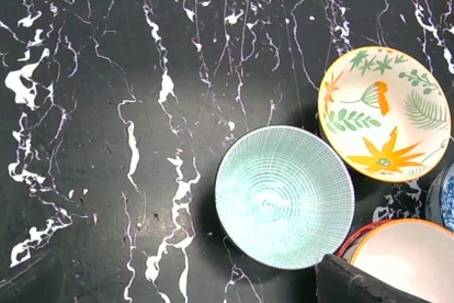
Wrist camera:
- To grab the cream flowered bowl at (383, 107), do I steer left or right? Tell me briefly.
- Right, judging by the image.
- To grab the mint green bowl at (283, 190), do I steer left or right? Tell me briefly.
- Right, judging by the image.
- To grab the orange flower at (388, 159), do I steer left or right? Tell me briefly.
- Right, judging by the image.
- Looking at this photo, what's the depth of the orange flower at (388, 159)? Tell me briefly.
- Roughly 39.2 cm from the viewpoint.
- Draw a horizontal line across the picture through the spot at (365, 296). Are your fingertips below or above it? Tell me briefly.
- In the picture, the fingertips are above the spot at (365, 296).
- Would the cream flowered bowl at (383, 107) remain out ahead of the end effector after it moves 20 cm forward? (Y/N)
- Y
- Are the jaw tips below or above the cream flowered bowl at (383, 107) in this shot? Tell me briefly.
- The jaw tips appear below the cream flowered bowl at (383, 107) in the shot.
